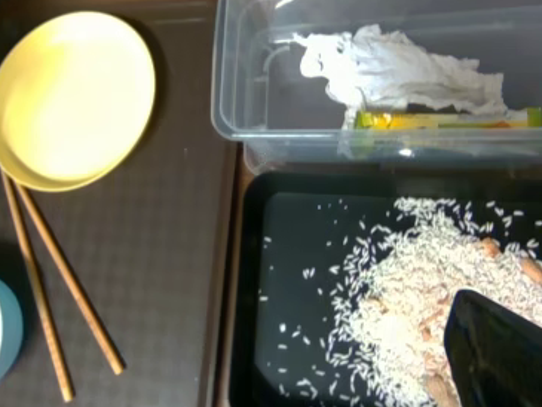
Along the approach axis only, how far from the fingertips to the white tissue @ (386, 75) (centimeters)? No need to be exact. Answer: 30 cm
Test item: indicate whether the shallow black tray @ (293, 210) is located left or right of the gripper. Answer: right
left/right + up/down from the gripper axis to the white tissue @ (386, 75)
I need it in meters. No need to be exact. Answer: 0.14 m right; 0.03 m down
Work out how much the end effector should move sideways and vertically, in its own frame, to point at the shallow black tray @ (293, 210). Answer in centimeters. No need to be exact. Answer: 7 cm right; 14 cm down
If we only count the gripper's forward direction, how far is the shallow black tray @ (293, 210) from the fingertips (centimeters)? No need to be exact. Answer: 27 cm
